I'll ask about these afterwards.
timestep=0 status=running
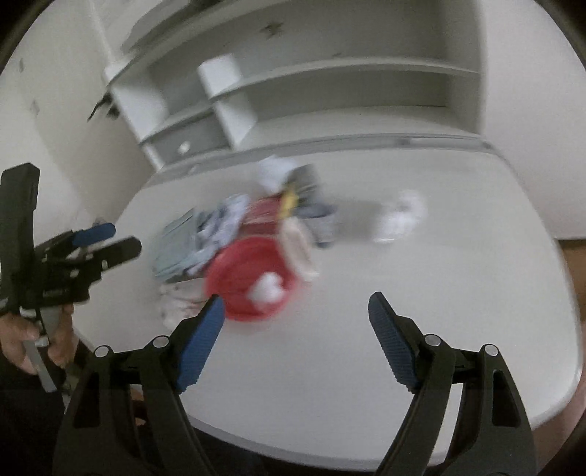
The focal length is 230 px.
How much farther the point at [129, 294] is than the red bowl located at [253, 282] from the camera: 40 mm.
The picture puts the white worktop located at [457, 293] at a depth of 145 mm.
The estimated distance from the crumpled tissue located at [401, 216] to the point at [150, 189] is 507 mm.
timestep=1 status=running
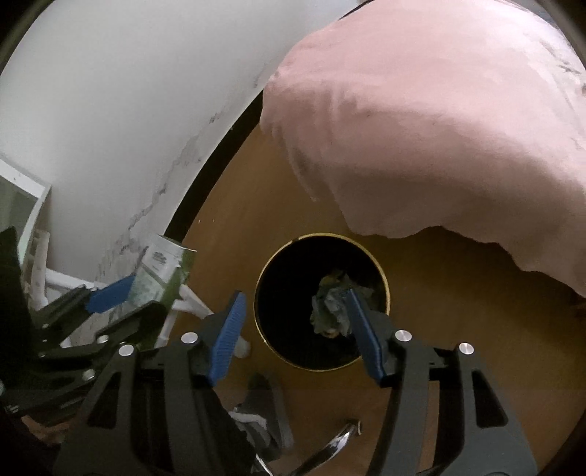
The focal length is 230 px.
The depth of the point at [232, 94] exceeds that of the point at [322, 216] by 148 mm.
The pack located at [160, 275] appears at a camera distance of 132 mm.
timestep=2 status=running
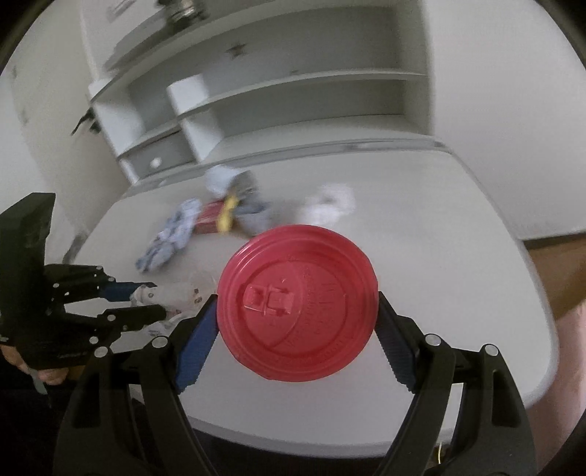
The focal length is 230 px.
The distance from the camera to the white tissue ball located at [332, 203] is 234 mm.
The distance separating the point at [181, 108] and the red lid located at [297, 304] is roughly 505 mm.
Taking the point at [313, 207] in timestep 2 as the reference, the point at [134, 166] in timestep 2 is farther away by 294 mm.
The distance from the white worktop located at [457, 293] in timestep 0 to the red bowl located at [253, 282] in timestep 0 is 183 mm.
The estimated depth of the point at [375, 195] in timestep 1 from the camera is 295 mm.
